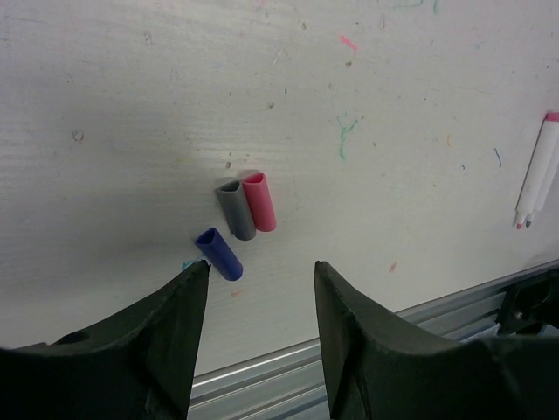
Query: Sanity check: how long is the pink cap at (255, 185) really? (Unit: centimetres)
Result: approximately 3.1 centimeters
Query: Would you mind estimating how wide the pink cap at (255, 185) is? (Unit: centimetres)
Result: approximately 1.2 centimeters
